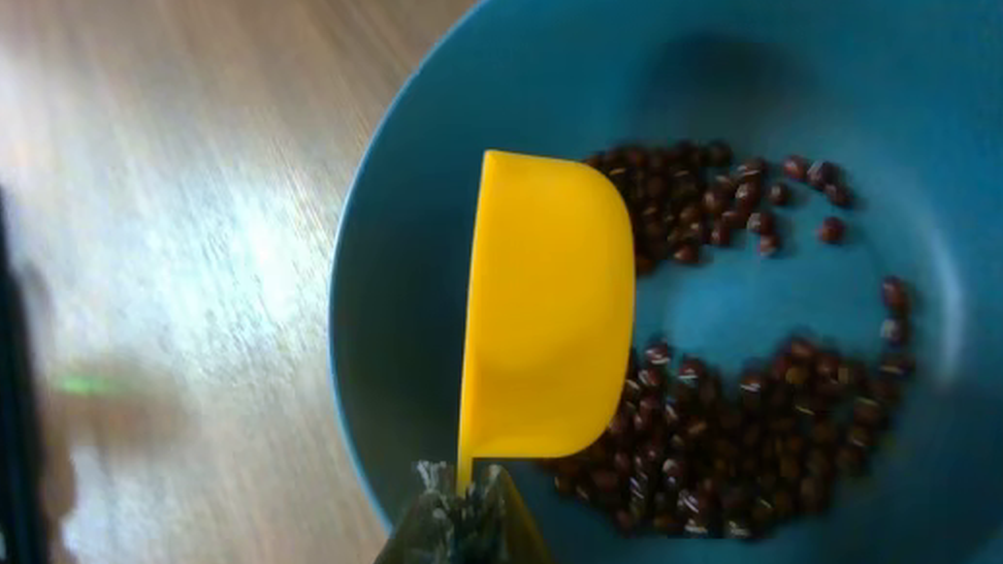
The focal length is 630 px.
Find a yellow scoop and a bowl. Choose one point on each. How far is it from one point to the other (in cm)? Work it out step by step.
Yellow scoop: at (551, 283), depth ≈ 10.6 cm
Bowl: at (879, 45), depth ≈ 15.2 cm
Gap across the image ≈ 10.3 cm
Depth gap = 15.2 − 10.6 = 4.6 cm
Straight-line distance = √(gap across the image² + depth gap²) = √(10.3² + 4.6²) = 11.3 cm
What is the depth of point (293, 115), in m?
0.353
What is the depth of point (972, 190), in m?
0.149
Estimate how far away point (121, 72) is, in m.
0.464
